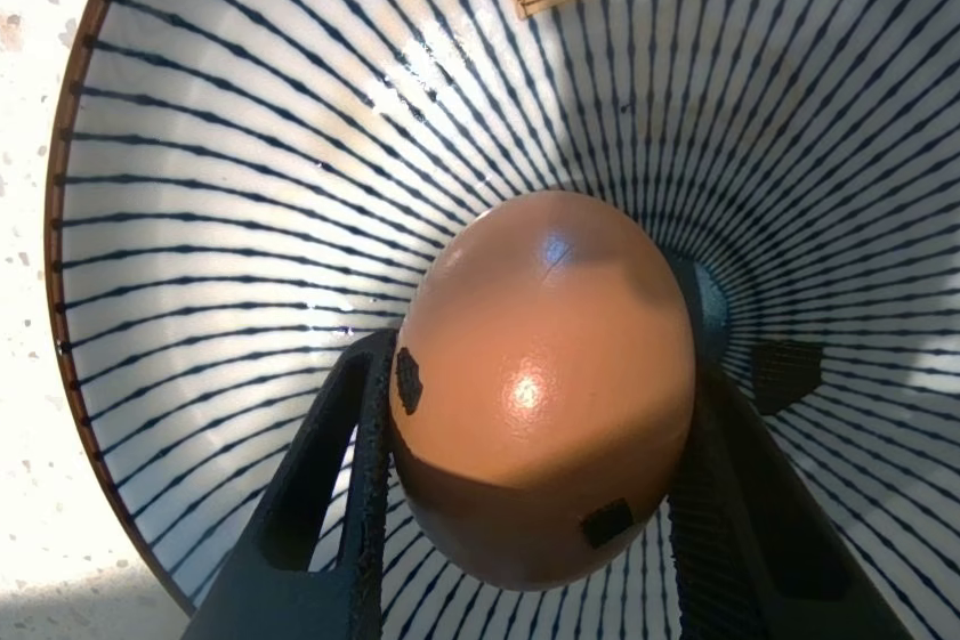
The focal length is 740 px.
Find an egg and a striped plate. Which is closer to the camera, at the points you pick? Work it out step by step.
Egg: at (543, 347), depth: about 8.5 cm
Striped plate: at (898, 150), depth: about 11.2 cm
Compare the depths: 8.5 < 11.2
Closer: egg
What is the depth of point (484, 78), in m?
0.113
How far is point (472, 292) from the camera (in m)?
0.088
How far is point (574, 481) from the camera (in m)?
0.089
